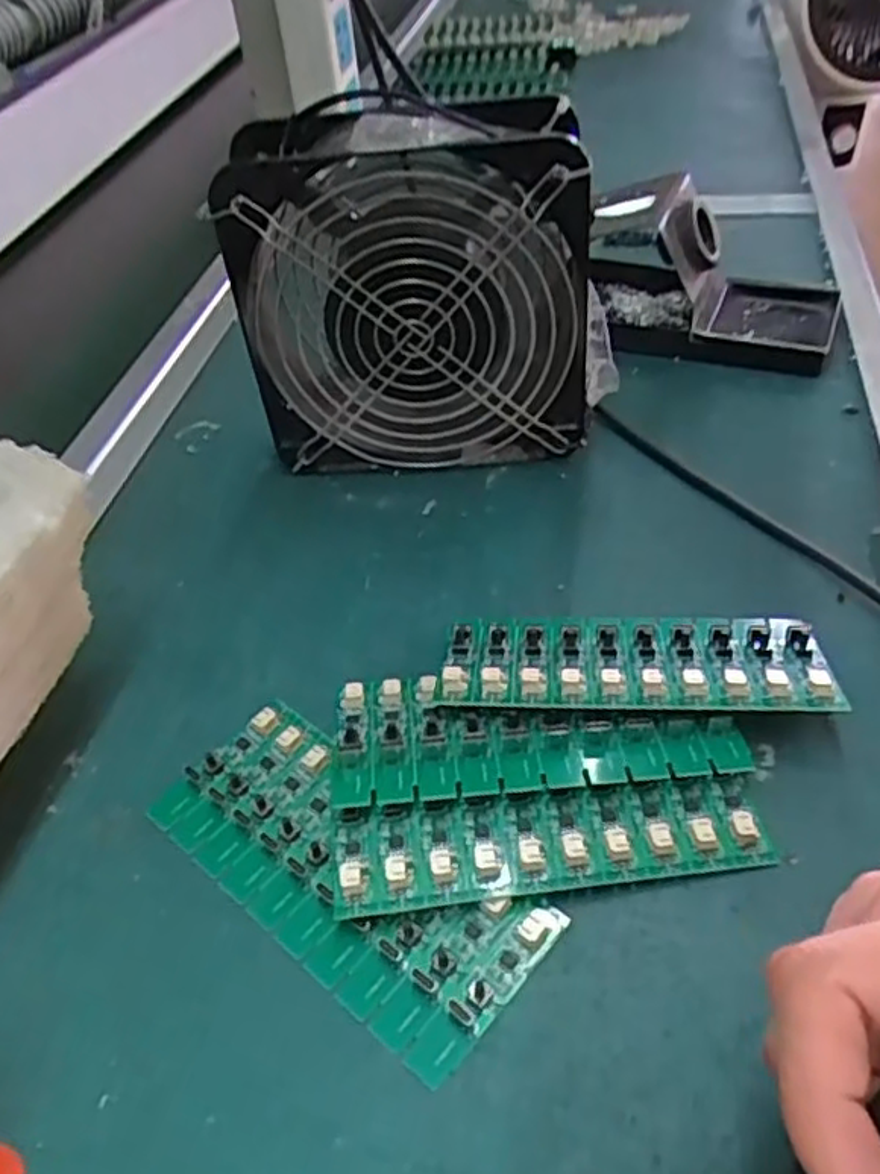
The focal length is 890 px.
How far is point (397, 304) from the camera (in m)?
0.375
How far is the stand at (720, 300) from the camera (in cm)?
48.9
